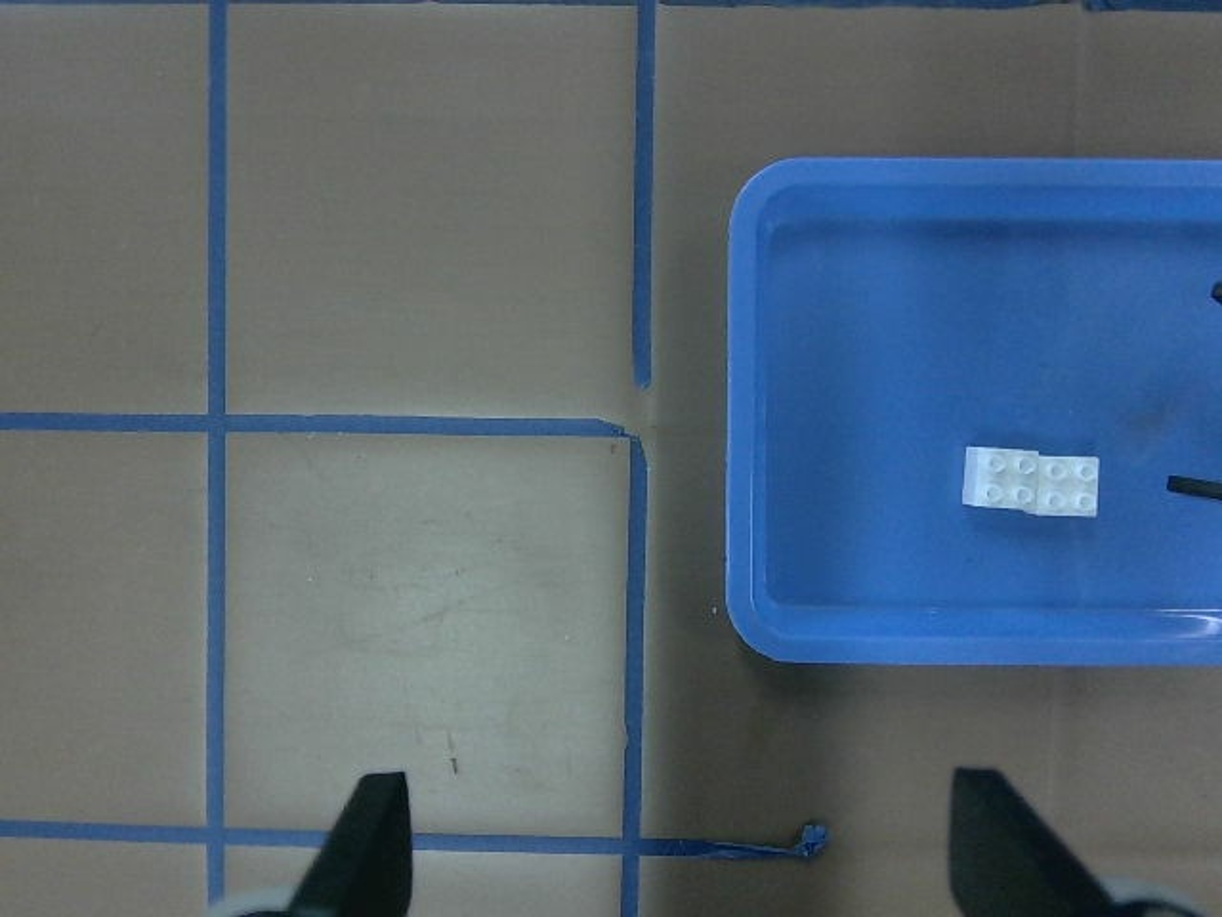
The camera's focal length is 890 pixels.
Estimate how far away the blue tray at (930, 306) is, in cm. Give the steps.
Physical span ~ 26.4 cm
Edge pixels: (974, 661), (977, 160)
Span in pixels = sqrt((977 - 974)**2 + (661 - 160)**2) = 501 px
Depth = focal length * physical span / span in pixels = 890 * 26.4 / 501 = 46.9 cm
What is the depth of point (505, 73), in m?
0.50
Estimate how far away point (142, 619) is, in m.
0.52
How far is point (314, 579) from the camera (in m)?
0.51
